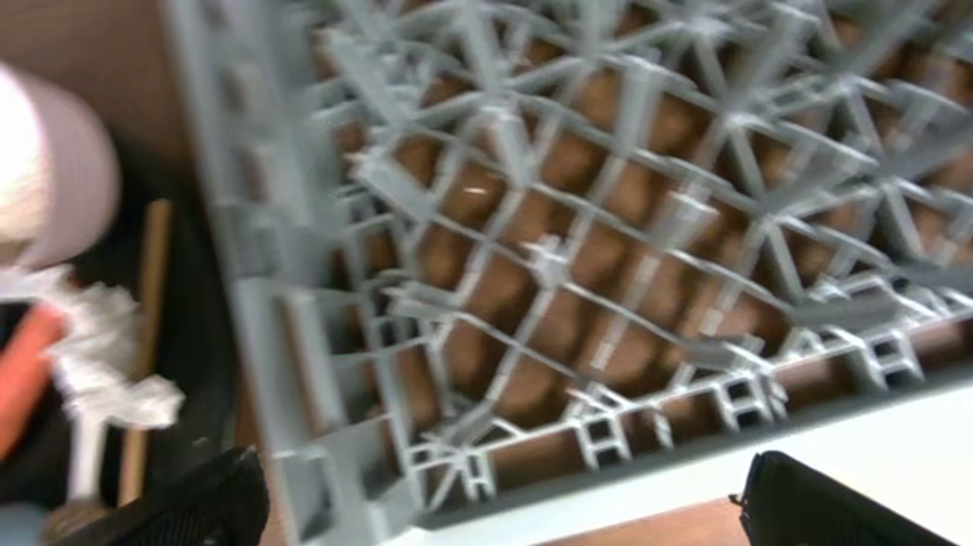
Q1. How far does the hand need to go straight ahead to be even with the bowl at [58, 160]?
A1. Around 0.186 m to go.

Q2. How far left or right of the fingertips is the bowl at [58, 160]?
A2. 0.225 m to the left or so.

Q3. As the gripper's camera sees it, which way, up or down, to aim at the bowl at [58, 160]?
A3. Up, in the camera frame.

